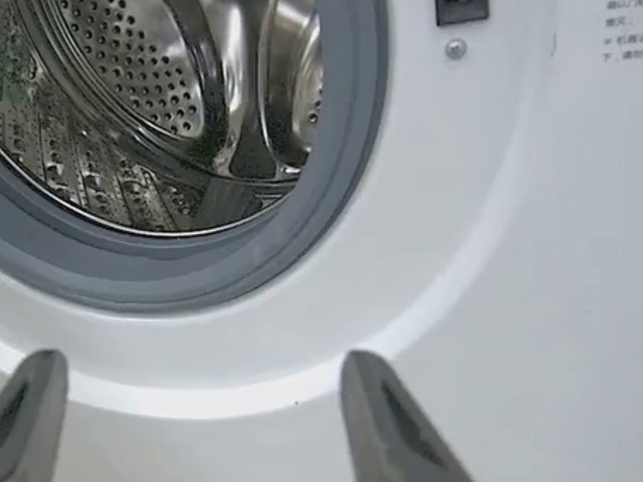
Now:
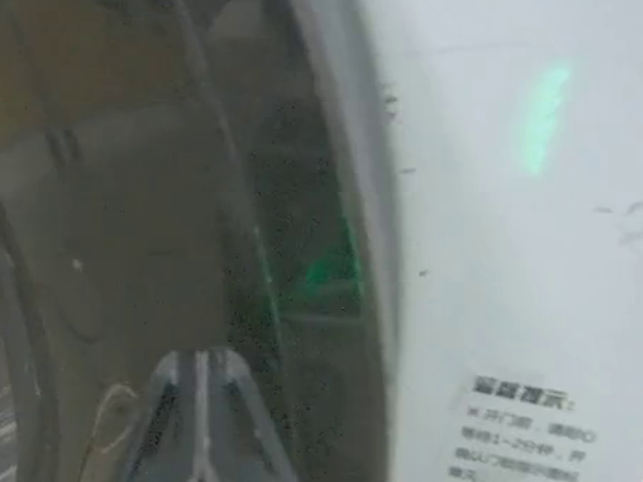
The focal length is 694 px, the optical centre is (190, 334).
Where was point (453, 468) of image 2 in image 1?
[608, 20]
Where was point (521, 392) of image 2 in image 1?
out of view
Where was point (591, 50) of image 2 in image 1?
out of view
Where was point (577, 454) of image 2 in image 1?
out of view
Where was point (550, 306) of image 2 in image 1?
out of view
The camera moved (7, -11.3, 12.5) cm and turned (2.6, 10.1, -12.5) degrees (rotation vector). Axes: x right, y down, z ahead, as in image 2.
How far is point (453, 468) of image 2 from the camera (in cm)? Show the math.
Same point in image 1: (608, 20)
Lens distortion: too large to triangulate
Depth by eye ≈ 17.7 cm
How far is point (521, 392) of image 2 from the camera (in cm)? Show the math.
Same point in image 1: out of view, so can't triangulate
Depth by eye ≈ 16.1 cm
